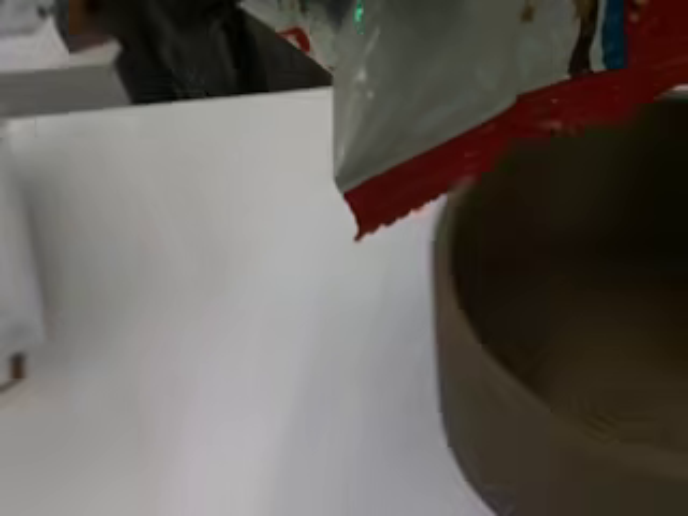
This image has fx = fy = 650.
the spot at pixel [342, 218] camera distance: 19.6 inches
